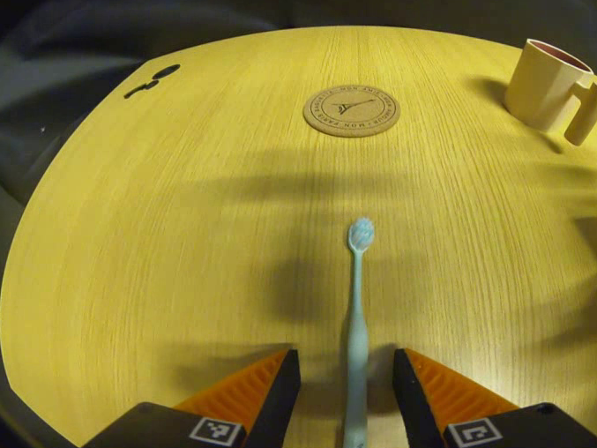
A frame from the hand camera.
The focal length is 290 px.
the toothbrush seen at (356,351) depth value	0.133 m
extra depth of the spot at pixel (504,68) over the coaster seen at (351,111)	0.042 m
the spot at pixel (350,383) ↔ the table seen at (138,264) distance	0.176 m
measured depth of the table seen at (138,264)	0.192 m
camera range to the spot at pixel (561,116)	0.169 m
